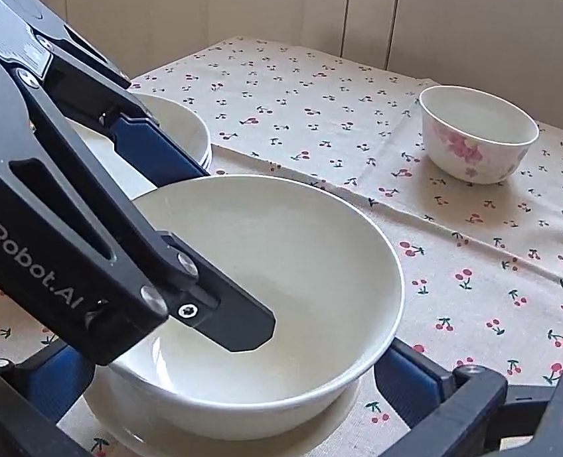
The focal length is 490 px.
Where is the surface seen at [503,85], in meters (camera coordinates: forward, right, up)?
(0.746, 0.375, 0.235)

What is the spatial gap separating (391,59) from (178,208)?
74.1 centimetres

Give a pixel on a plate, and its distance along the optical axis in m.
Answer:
(225, 452), 0.121 m

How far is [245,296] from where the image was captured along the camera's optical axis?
0.462 feet

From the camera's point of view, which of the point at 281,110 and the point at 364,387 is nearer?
the point at 364,387

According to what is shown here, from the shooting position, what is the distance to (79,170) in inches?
4.10

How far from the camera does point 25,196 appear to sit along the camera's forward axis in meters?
0.08

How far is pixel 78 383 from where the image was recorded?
0.11 metres

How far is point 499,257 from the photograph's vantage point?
0.32 m

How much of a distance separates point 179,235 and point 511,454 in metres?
0.14

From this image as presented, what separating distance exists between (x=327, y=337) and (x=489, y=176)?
0.27 meters

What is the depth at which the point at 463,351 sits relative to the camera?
25.7 centimetres

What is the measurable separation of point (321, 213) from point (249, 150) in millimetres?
244

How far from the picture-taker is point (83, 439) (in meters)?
0.19

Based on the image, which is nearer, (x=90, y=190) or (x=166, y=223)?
(x=90, y=190)

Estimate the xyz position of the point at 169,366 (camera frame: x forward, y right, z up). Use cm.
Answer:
(15.9, -3.7, -4.7)

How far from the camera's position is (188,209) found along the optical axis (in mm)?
181

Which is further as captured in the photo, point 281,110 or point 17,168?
point 281,110
